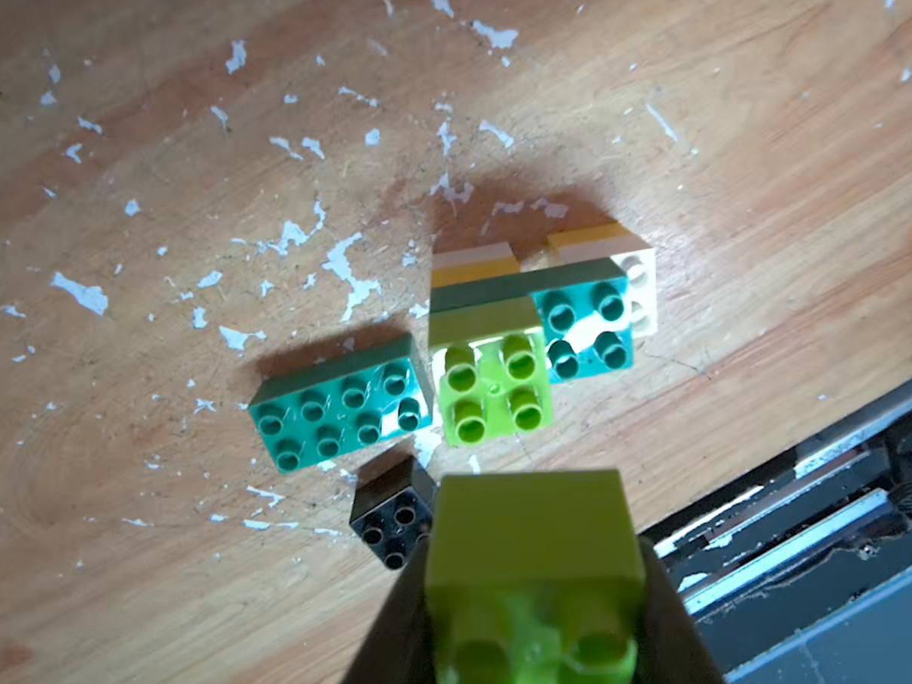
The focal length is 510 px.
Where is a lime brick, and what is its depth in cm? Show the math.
Position in the image: (537, 570)
Endpoints: (429, 611), (641, 603)
Span in pixels = sqrt((641 - 429)^2 + (611 - 603)^2) = 212 px
Real span: about 3.1 cm
Depth = focal length * real span / span in pixels = 510 * 3.1 / 212 = 7.5 cm
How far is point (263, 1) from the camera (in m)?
0.171
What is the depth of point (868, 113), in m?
0.221
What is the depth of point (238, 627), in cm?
24.7
